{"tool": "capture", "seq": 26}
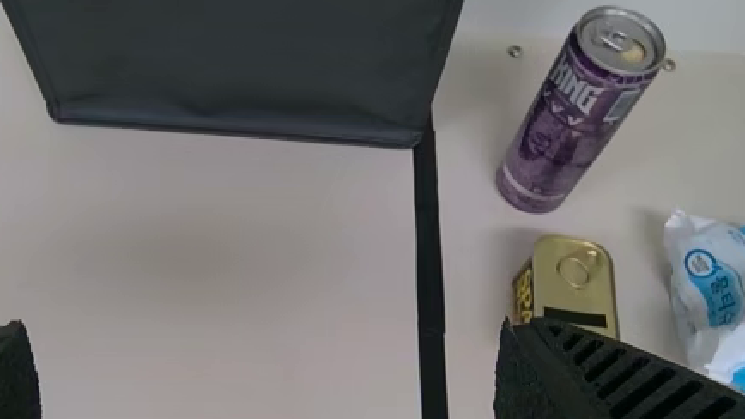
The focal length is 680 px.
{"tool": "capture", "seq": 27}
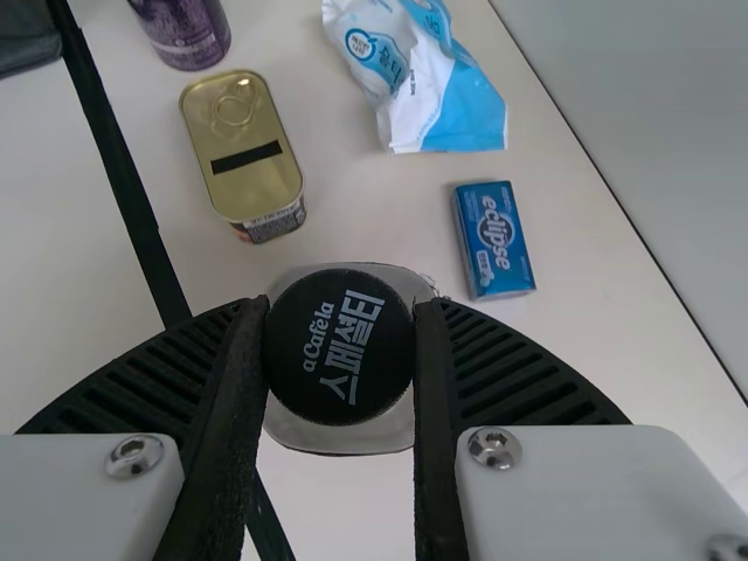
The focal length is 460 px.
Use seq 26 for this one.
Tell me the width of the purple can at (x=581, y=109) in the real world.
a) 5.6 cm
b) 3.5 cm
a

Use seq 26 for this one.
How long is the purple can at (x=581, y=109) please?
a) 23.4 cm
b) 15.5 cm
b

